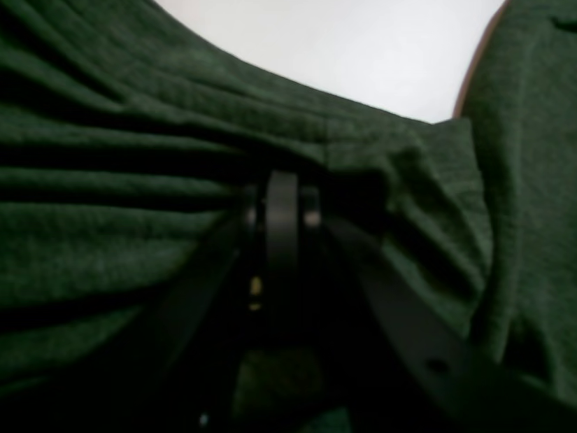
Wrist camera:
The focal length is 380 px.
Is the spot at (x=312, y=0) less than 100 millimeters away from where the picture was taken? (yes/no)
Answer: no
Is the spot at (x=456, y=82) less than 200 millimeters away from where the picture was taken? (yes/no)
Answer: yes
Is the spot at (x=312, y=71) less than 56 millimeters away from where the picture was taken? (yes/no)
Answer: no
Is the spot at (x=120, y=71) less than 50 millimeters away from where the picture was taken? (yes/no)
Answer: no
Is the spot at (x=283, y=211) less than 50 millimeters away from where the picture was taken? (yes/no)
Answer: no
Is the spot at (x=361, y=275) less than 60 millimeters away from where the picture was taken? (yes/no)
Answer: no
